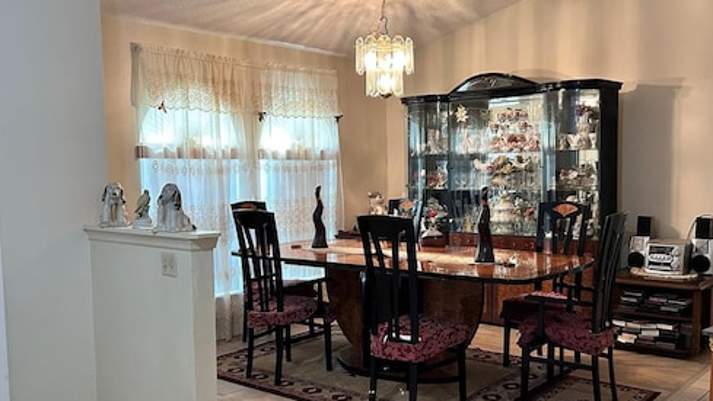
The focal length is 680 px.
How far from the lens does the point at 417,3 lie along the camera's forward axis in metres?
5.51

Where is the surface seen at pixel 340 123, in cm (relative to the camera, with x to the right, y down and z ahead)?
(-15, -72, 634)

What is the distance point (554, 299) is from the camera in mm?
3916

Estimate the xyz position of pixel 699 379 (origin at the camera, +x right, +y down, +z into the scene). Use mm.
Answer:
(2171, 1136, 4186)

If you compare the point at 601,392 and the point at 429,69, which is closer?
the point at 601,392

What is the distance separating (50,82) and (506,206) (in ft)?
12.0

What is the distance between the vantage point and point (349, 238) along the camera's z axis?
213 inches

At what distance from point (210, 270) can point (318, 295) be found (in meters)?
1.52

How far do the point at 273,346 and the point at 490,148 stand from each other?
2469 mm

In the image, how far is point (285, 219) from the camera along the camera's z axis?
5.79m

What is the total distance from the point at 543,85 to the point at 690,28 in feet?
3.71

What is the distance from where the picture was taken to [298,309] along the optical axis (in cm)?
431

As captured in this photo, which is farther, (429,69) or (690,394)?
(429,69)

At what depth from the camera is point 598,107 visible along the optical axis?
5.13m

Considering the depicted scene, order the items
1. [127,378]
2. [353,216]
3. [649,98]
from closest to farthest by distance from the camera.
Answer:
[127,378], [649,98], [353,216]

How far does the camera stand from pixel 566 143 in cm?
534

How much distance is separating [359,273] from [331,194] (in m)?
1.98

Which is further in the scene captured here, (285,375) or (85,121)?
(285,375)

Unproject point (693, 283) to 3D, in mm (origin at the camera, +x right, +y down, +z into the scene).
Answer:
(2352, 580, 4635)

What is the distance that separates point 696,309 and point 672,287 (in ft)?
0.69

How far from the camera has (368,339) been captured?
4.33 meters

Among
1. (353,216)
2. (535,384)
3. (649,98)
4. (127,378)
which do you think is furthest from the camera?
(353,216)

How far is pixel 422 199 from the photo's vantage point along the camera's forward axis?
618 cm
